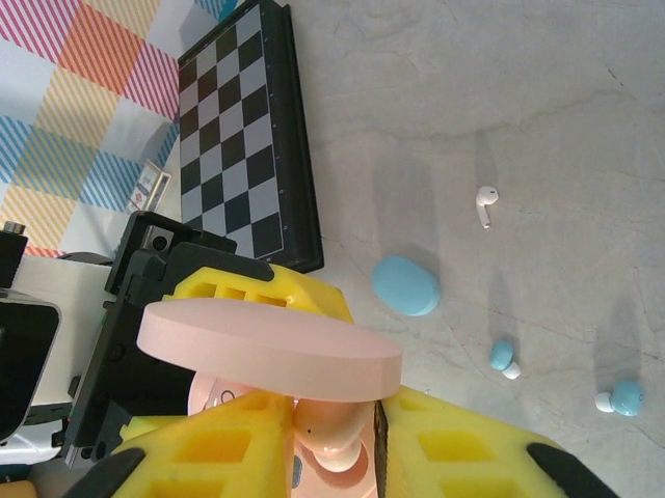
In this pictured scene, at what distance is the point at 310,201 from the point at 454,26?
21.6cm

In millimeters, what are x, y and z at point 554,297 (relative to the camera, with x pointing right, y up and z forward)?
(164, -34, 293)

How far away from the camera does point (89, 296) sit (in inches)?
5.92

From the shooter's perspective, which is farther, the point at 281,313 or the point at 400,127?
the point at 400,127

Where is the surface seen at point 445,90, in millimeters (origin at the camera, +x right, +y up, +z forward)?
(108, 147, 373)

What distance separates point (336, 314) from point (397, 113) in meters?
0.319

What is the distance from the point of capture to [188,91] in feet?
1.820

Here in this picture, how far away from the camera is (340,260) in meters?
0.408

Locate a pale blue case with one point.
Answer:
[406, 285]

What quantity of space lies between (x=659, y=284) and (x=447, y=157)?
181 millimetres

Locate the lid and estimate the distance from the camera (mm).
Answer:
[270, 348], 72 mm

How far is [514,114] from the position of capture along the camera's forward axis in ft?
1.089

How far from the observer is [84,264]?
0.149 m

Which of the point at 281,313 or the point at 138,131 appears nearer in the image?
the point at 281,313

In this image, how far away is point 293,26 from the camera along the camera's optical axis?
51.4cm

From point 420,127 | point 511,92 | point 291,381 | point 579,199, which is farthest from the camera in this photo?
point 420,127

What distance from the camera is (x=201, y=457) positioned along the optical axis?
7.1cm

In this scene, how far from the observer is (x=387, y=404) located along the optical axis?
78 mm

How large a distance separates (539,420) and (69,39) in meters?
0.674
